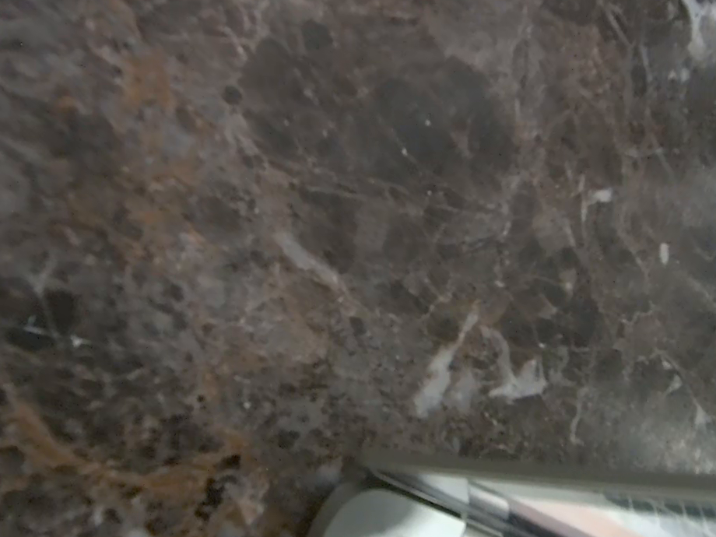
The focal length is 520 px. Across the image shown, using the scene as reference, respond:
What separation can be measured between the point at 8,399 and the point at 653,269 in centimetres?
17.3

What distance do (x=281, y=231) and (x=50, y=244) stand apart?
0.124 ft

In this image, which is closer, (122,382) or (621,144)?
(122,382)

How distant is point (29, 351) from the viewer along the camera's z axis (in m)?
0.078

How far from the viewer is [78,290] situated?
0.267ft

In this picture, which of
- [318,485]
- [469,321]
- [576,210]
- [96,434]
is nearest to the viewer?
[96,434]

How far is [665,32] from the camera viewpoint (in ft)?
0.554

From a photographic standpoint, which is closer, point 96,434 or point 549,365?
point 96,434

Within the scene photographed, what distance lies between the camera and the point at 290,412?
0.100 m

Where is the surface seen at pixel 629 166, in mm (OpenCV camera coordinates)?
(82, -29, 160)

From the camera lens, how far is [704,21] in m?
0.182

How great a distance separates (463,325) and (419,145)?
0.133ft

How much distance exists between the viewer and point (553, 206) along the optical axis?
14.1 centimetres

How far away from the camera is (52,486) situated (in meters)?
0.080

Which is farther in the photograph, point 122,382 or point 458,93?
point 458,93

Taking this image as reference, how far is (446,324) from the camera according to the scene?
4.77 inches

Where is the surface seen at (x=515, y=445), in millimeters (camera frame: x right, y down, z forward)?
(41, 43, 135)

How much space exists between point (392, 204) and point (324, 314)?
0.027 meters

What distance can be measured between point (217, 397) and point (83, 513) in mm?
26

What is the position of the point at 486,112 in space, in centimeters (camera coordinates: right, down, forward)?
(3.1, -3.5, 12.7)

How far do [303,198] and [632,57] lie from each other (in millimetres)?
119

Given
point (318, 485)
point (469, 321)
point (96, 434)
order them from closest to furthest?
point (96, 434)
point (318, 485)
point (469, 321)

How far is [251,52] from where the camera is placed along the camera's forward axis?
0.095 meters
